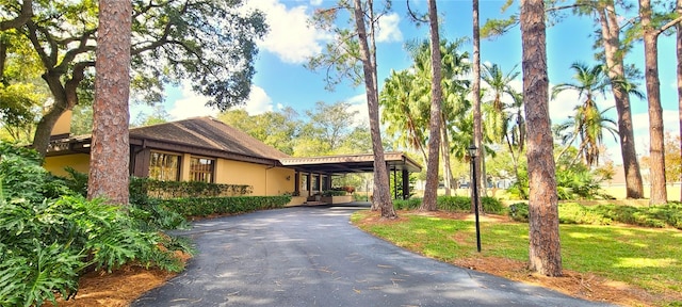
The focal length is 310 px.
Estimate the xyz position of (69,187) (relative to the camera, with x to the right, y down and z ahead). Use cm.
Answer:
(-421, 52, 487)

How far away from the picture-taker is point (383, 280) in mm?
4098

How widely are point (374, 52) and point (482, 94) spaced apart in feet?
31.5

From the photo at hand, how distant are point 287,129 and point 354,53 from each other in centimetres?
2443

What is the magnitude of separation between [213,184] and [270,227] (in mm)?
5275

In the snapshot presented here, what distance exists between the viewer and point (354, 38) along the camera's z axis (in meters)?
13.5

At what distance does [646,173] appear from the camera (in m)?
35.5

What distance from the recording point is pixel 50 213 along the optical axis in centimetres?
298

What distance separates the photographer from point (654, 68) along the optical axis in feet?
35.1

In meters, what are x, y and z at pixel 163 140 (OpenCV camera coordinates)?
(-6.29, -0.47, 11.12)

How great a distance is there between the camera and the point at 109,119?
4.39m

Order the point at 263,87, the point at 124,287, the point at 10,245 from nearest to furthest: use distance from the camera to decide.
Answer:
1. the point at 10,245
2. the point at 124,287
3. the point at 263,87

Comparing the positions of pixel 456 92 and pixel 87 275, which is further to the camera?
pixel 456 92

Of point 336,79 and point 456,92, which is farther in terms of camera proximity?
point 456,92

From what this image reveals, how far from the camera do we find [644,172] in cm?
3641

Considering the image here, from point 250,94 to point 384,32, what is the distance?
682 cm

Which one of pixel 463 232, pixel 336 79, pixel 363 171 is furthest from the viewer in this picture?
pixel 363 171

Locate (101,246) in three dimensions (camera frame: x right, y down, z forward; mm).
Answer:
(-2270, 885, 2977)

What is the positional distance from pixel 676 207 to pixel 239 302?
12.4m

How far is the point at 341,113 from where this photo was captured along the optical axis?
35844 millimetres

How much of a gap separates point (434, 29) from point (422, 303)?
1037 cm

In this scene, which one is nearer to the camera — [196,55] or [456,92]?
[196,55]

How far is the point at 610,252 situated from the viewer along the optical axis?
20.0 ft
